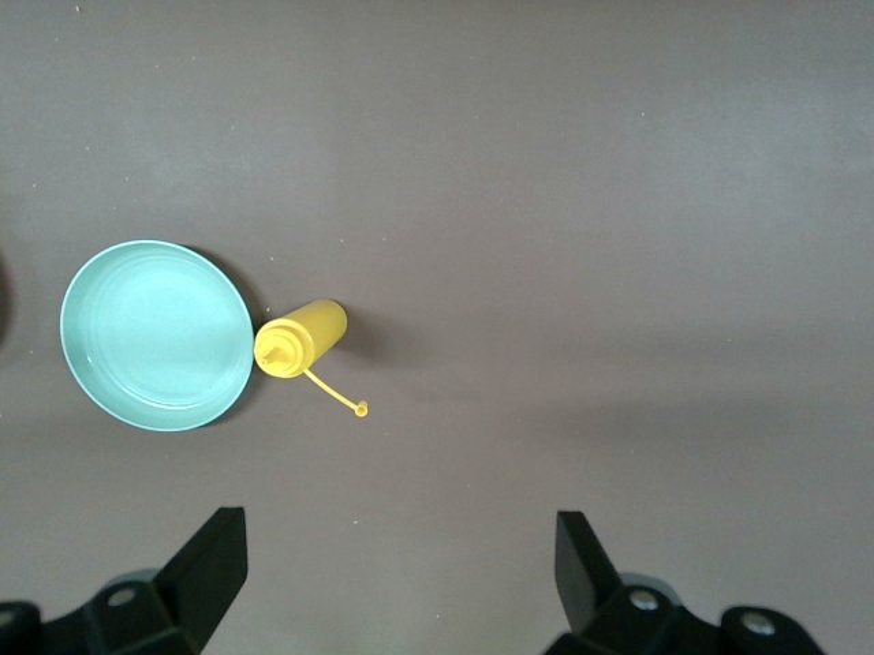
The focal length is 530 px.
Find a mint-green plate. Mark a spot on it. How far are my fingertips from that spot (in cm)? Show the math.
Where the fingertips would meet: pixel (405, 522), depth: about 16.4 cm
Mint-green plate: pixel (156, 324), depth: about 55.0 cm
Forward = object depth - fingertip depth = 55.0 - 16.4 = 38.6 cm
Right of the fingertips: about -28.7 cm
Down from the fingertips: about -6.6 cm
Straight-line distance = sqrt(forward^2 + right^2 + down^2) = sqrt(38.6^2 + (-28.7)^2 + (-6.6)^2) = 48.6 cm
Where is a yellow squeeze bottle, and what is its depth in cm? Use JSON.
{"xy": [290, 344], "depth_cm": 40.2}
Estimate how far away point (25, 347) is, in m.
0.56
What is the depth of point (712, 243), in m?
0.52
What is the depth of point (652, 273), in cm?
53.2
